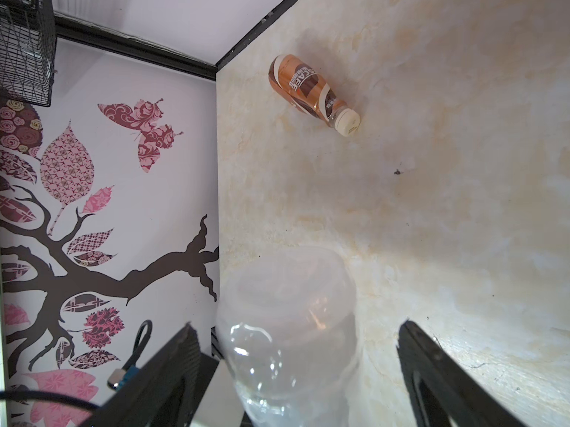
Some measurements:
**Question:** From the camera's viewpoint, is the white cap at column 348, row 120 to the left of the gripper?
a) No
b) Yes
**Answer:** a) No

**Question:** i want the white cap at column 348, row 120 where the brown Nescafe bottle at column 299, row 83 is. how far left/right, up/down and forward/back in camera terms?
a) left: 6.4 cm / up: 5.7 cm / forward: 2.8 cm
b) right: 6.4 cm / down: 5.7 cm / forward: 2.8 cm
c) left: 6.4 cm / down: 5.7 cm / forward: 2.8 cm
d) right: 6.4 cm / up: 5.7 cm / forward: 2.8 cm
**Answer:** a) left: 6.4 cm / up: 5.7 cm / forward: 2.8 cm

